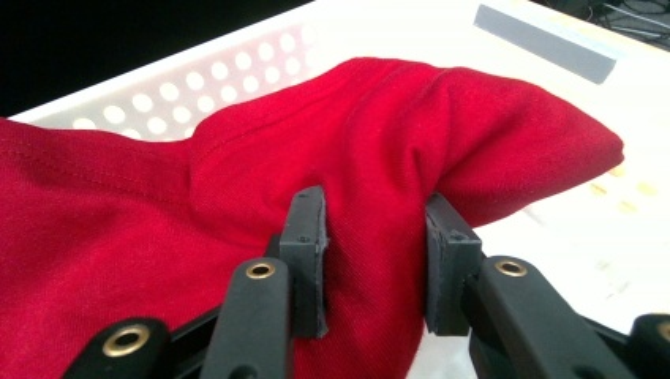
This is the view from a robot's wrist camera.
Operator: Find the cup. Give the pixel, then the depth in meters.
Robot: No cup visible.
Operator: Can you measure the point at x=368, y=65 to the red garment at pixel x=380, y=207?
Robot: 0.126 m.
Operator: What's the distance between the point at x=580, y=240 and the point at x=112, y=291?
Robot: 0.224 m.
